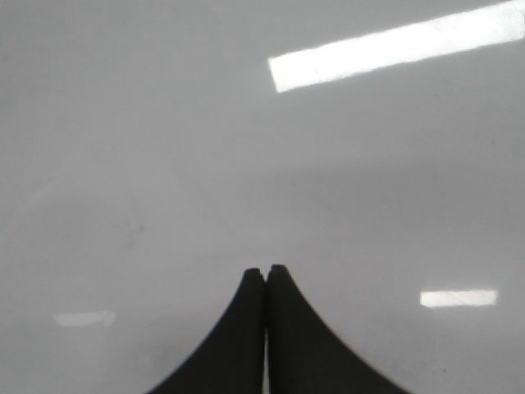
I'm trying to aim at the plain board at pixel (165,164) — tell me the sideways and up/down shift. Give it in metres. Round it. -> 0.05 metres to the left / 0.01 metres up
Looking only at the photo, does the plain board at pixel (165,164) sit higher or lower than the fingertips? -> Higher
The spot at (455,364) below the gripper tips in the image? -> Yes
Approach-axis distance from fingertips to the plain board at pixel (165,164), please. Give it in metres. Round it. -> Around 0.10 metres
